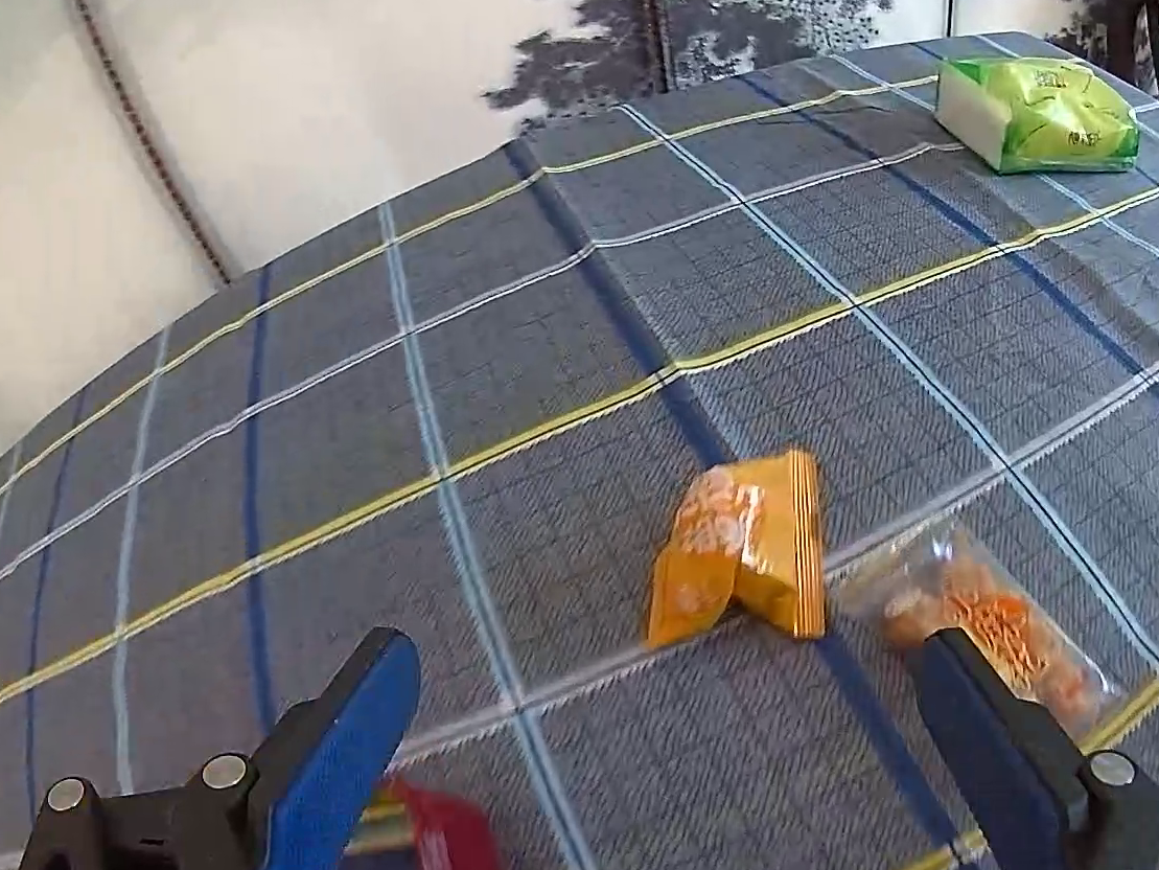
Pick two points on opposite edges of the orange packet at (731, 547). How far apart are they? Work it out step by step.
True span ≈ 5.6 cm
Edges: (660, 552), (822, 542)
Apparent span = √((822 - 660)² + (552 - 542)²) = 162 px
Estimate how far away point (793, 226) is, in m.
0.34
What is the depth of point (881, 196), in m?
0.35
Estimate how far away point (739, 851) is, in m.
0.17
